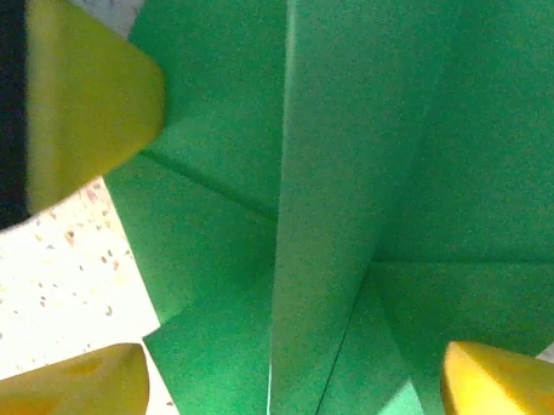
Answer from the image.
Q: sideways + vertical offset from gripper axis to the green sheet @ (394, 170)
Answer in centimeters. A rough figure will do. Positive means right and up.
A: [+2, +3]
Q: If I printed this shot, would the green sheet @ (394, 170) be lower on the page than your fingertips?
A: no
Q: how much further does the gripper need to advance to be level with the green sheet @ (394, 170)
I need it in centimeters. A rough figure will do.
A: 2
